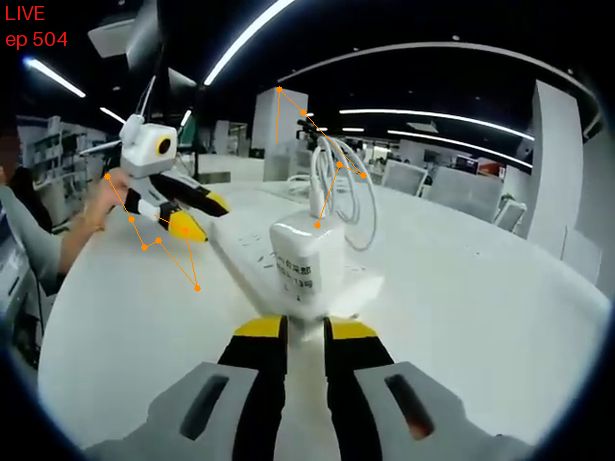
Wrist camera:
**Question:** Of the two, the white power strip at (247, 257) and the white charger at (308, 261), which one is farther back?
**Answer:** white power strip

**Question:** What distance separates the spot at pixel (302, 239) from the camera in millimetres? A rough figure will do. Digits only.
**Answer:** 106

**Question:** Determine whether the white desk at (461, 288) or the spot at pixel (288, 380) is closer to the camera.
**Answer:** spot at pixel (288, 380)

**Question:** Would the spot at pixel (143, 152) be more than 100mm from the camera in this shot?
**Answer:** Yes.

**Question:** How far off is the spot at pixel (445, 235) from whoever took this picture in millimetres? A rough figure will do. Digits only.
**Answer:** 396

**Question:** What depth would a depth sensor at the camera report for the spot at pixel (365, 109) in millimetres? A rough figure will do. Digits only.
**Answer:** 4119

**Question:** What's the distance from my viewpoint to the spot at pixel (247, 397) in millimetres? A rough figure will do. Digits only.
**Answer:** 48

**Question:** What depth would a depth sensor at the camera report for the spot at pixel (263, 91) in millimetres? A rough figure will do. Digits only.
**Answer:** 4152

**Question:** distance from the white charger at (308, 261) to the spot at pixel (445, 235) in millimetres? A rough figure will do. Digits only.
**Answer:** 434

